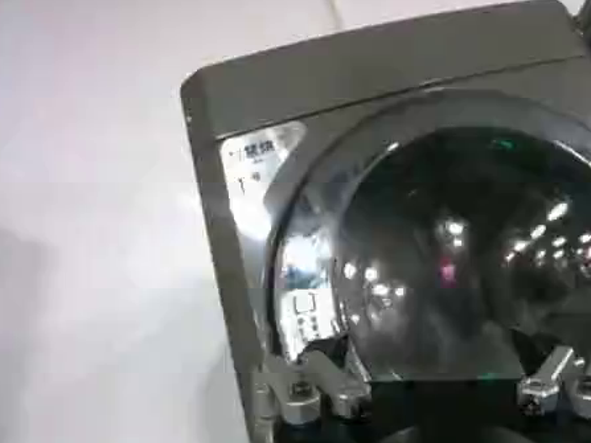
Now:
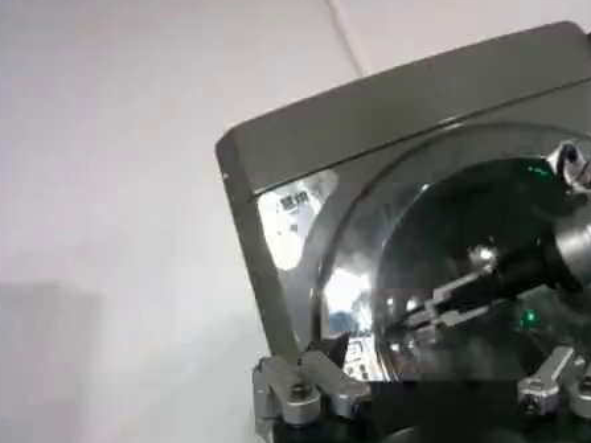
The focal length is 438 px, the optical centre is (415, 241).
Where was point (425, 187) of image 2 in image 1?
[392, 147]
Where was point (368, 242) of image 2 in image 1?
[330, 199]
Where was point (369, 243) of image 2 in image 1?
[331, 201]
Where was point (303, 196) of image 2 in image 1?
[268, 145]
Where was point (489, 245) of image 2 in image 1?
[456, 217]
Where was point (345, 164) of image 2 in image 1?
[316, 117]
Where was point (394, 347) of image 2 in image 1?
[350, 305]
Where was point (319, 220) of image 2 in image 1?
[282, 171]
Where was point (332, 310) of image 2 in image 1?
[289, 263]
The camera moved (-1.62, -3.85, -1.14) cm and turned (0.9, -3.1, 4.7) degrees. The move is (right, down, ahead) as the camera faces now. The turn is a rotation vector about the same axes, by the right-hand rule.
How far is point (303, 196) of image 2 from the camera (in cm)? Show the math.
Match in image 1: (268, 145)
Lens distortion: small
Without the rotation = (268, 145) rotated by (-0.9, 3.1, -4.7) degrees = (287, 165)
Shift in y = 165 − 196 = -31 px
Pixels from centre = 165 − 241 = -76 px
Depth = (focal length × move down − pixels from centre × move ahead) / shift = (438 × (-3.85) − (-76) × (-1.14)) / (-31) = (-1686.3 − 86.64) / (-31) = -1772.94 / (-31) = 57.2 cm
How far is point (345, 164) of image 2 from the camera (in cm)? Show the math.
Match in image 1: (316, 117)
Lens distortion: small
Without the rotation = (316, 117) rotated by (-0.9, 3.1, -4.7) degrees = (332, 133)
Shift in y = 133 − 164 = -31 px
Pixels from centre = 133 − 241 = -108 px
Depth = (focal length × move down − pixels from centre × move ahead) / shift = (438 × (-3.85) − (-108) × (-1.14)) / (-31) = (-1686.3 − 123.12) / (-31) = -1809.42 / (-31) = 58.4 cm
